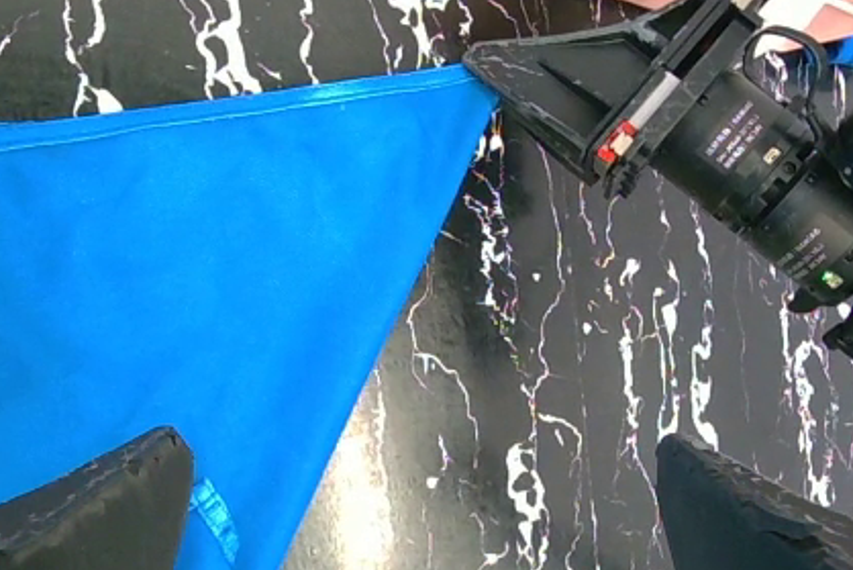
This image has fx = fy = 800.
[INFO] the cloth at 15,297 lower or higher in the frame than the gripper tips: higher
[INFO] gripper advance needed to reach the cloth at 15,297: 0.105 meters
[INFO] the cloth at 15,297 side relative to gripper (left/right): left
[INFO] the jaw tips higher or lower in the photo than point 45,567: higher
